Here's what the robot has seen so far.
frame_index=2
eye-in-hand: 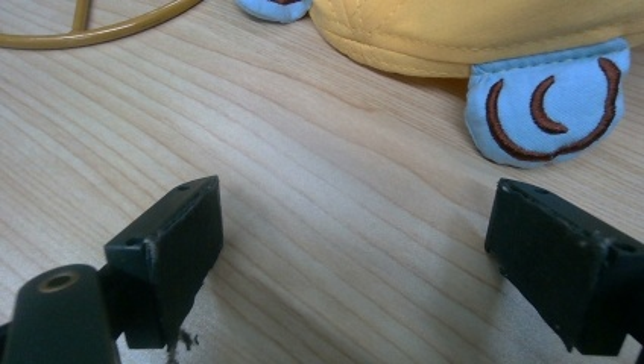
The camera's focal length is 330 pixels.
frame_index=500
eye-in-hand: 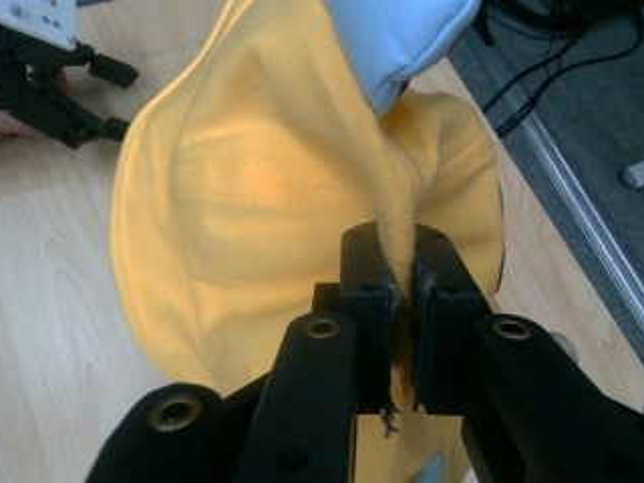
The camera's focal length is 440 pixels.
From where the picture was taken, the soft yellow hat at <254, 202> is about 13.9cm away.
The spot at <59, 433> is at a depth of 35.2cm.
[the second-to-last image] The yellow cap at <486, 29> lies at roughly 9.9cm from the camera.
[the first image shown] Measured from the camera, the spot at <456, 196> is 10.9cm away.
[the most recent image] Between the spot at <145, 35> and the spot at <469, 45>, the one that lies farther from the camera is the spot at <469, 45>.
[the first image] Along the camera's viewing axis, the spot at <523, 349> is 8.8cm out.
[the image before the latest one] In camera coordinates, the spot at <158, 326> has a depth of 6.2cm.
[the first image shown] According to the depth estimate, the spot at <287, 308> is 9.3cm from the camera.
